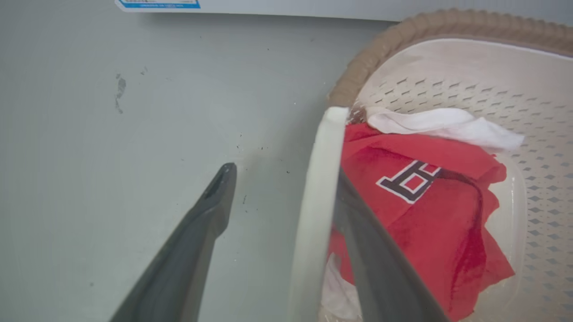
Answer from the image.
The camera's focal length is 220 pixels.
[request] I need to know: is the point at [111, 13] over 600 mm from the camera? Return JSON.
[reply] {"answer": false}
